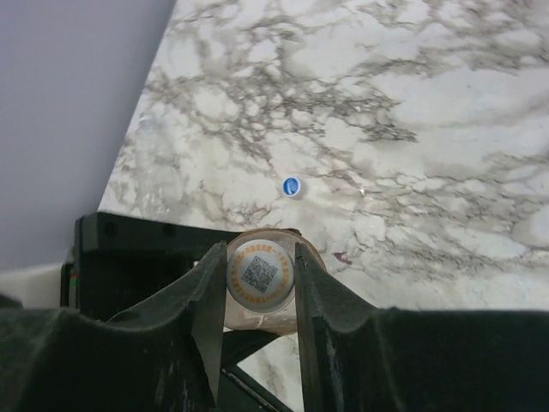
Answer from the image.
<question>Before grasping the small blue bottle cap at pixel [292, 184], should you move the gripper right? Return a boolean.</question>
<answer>true</answer>
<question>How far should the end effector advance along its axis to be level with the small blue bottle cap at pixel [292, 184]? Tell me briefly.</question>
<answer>Looks like 24.5 centimeters.</answer>
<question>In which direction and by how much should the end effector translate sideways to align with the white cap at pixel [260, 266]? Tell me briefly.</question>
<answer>0.1 centimeters left to line up with the white cap at pixel [260, 266].</answer>
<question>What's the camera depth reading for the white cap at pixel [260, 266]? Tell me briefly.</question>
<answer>Roughly 13.4 centimeters from the viewpoint.</answer>
